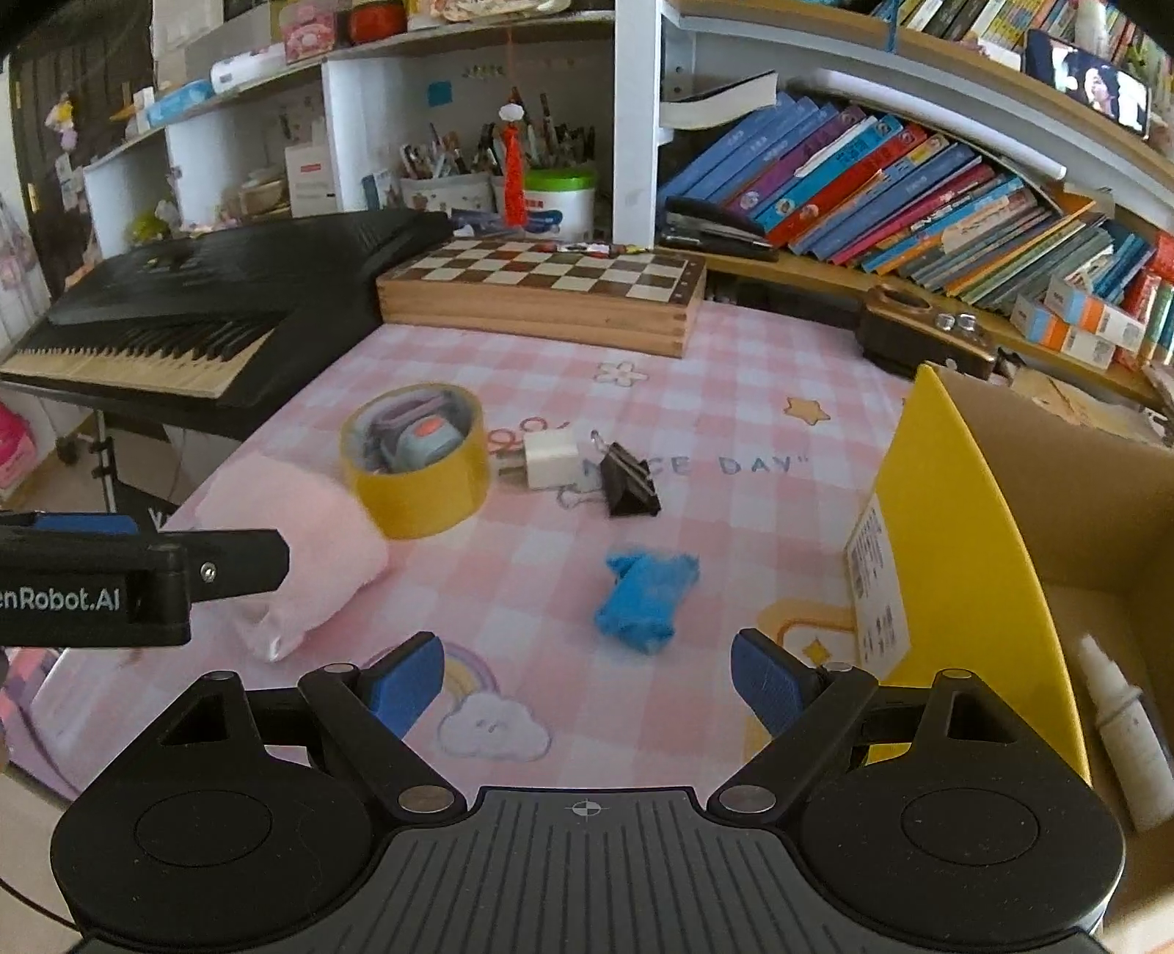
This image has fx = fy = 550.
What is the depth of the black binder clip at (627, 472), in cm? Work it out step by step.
True size ≈ 2.8 cm
Endpoints: (600, 481), (649, 466)
Size in pixels = √((649 − 600)² + (481 − 466)²) = 51 px
Distance = focal length × true size / size in pixels = 550 × 2.8 / 51 = 30.2 cm
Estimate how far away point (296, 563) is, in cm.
19.0
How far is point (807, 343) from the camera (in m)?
0.458
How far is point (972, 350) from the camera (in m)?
0.369
